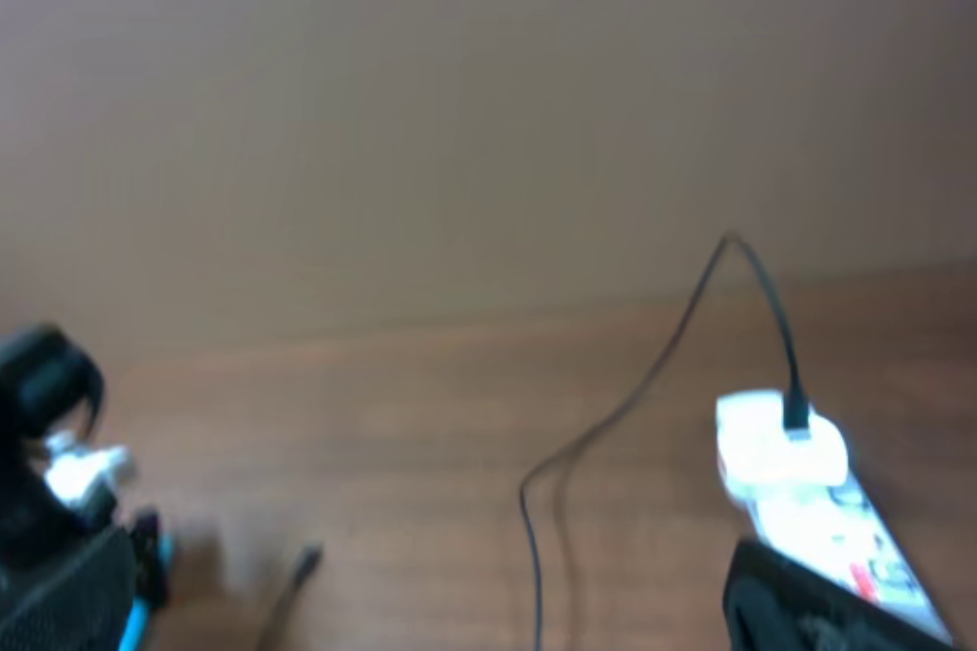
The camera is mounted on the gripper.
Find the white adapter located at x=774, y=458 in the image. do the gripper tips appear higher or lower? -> Lower.
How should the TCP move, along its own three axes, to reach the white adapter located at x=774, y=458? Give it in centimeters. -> Right: 20.8 centimeters, then down: 14.9 centimeters, then forward: 23.9 centimeters.
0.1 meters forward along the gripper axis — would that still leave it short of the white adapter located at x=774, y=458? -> Yes.
